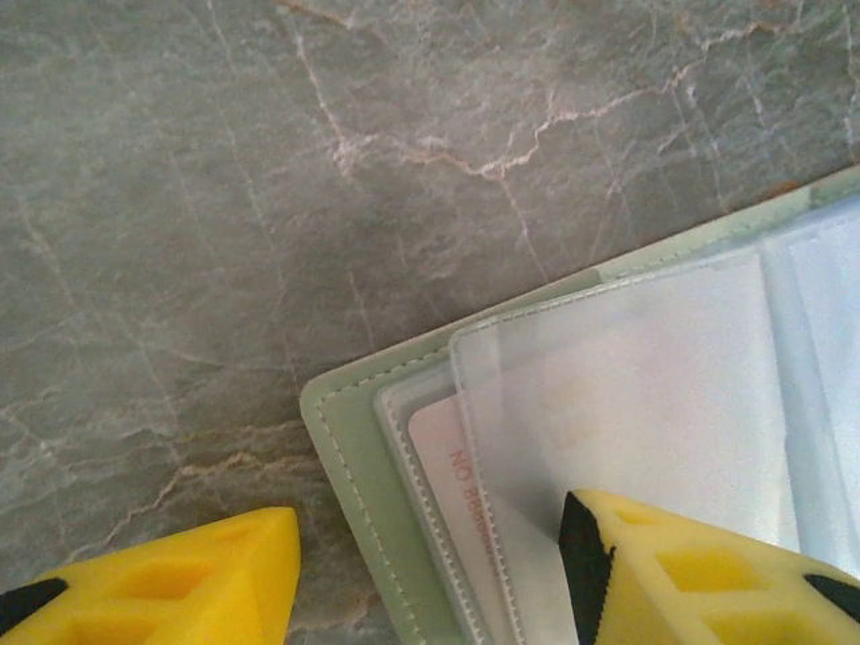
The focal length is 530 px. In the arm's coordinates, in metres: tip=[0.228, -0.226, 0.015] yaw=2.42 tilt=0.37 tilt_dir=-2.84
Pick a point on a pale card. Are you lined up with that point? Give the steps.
Pale card: pixel (450, 489)
Spot straight below the gripper: (425, 506)
Offset right in the picture: about 0.005 m
Offset up in the picture: about 0.003 m
Picture right, in the arm's axes = (cos(yaw), sin(yaw)) = (cos(2.42), sin(2.42)) = (-0.751, 0.661)
Picture up, in the arm's axes = (-sin(yaw), cos(yaw)) = (-0.661, -0.751)
Move = offset right * picture right + offset up * picture up = 0.005 * (-0.751, 0.661) + 0.003 * (-0.661, -0.751) = (-0.006, 0.001) m
Target = tip + move = (0.228, -0.226) + (-0.006, 0.001) = (0.222, -0.225) m
Distance to move = sqrt((-0.006)^2 + 0.001^2) = 0.006 m
Lined up (within 0.02 m)? 0.006 < 0.02, so yes
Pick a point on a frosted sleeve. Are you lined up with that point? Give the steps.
Frosted sleeve: pixel (645, 391)
Spot straight below the gripper: (425, 506)
Offset right in the picture: about 0.042 m
Offset up in the picture: about 0.020 m
Picture right, in the arm's axes = (cos(yaw), sin(yaw)) = (cos(2.42), sin(2.42)) = (-0.751, 0.661)
Picture up, in the arm's axes = (-sin(yaw), cos(yaw)) = (-0.661, -0.751)
Move = offset right * picture right + offset up * picture up = 0.042 * (-0.751, 0.661) + 0.020 * (-0.661, -0.751) = (-0.045, 0.013) m
Target = tip + move = (0.228, -0.226) + (-0.045, 0.013) = (0.183, -0.213) m
Distance to move = sqrt((-0.045)^2 + 0.013^2) = 0.047 m
Lined up (within 0.02 m)? 0.047 >= 0.02, so no
